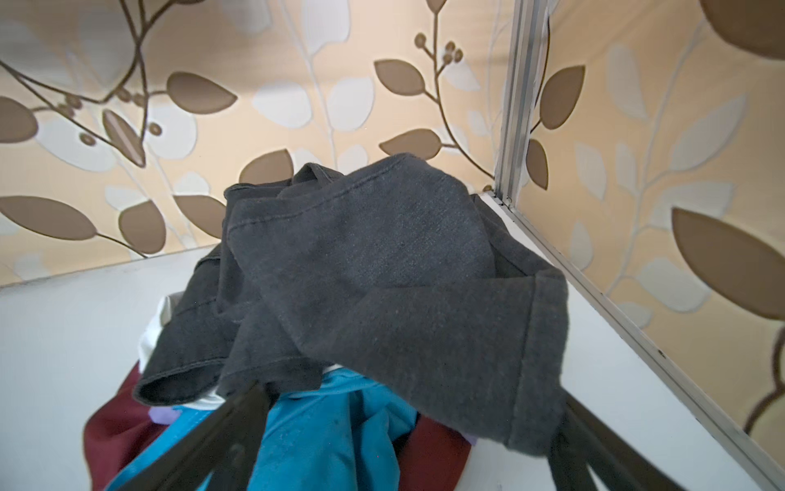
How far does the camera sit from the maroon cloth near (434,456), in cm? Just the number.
18.4
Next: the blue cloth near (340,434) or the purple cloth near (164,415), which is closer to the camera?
blue cloth
